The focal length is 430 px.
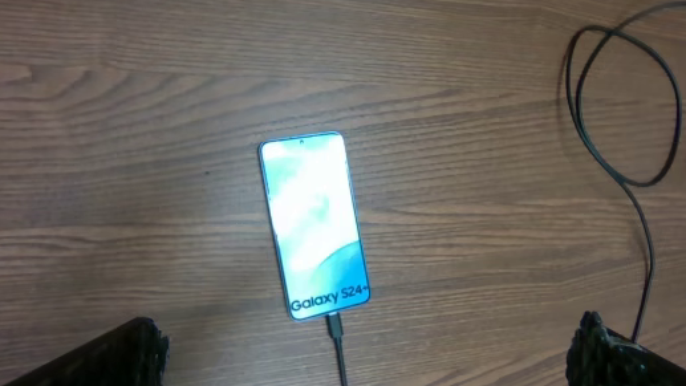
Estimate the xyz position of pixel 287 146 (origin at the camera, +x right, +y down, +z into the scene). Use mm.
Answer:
(-48, -40, 380)

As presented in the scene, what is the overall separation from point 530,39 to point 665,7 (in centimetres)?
23.9

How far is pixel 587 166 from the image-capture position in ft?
1.584

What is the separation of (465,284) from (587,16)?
1.179 ft

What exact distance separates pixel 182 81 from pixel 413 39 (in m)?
0.223

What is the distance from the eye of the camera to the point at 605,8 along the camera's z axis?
50.9 cm

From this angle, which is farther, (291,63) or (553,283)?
(553,283)

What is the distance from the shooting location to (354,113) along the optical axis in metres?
0.409

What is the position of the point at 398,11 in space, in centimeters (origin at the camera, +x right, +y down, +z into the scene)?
(5.7, -18.3, 42.9)

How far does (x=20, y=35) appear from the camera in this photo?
1.117ft

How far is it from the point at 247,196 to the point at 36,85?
0.580 feet

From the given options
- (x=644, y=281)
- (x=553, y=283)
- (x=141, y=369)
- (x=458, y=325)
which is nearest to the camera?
(x=141, y=369)

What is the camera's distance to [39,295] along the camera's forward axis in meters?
0.332

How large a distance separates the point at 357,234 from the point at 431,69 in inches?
7.32

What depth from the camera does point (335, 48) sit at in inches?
16.07

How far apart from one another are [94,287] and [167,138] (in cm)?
12.7

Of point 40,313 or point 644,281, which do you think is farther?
point 644,281

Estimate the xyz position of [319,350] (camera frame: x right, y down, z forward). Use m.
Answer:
(-0.020, 0.140, 0.385)

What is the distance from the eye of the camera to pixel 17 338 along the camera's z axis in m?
0.327

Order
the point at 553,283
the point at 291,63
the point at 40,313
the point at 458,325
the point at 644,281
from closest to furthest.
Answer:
1. the point at 40,313
2. the point at 291,63
3. the point at 458,325
4. the point at 553,283
5. the point at 644,281

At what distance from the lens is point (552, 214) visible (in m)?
0.464

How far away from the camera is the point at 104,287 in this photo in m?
0.344

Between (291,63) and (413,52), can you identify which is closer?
(291,63)
